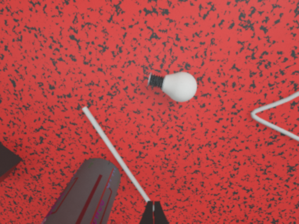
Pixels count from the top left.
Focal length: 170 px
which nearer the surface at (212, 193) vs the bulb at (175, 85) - The bulb at (175, 85).
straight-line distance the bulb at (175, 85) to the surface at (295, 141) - 14.7 centimetres.
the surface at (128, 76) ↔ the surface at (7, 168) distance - 17.8 centimetres.
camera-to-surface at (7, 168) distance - 19.8 centimetres.
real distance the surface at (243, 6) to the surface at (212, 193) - 20.4 centimetres.
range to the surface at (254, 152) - 19.0 centimetres.
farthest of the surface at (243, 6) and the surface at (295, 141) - The surface at (295, 141).
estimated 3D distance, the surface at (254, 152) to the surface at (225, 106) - 6.6 centimetres.
